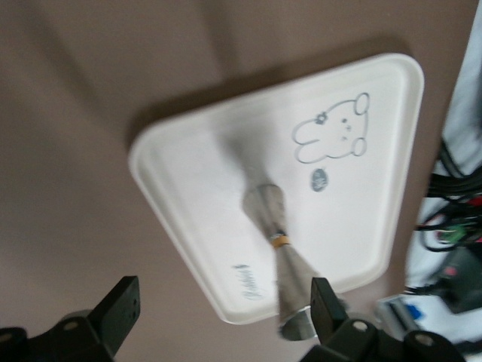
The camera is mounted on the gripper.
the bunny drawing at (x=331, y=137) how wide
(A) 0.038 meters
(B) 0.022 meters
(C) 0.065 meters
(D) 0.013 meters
C
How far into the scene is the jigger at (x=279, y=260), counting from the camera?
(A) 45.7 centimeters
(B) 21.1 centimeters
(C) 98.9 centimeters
B
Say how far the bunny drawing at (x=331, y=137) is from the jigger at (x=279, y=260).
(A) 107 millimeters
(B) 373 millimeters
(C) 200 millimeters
A
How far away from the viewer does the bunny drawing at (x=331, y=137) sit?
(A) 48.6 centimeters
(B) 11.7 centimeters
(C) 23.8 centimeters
C
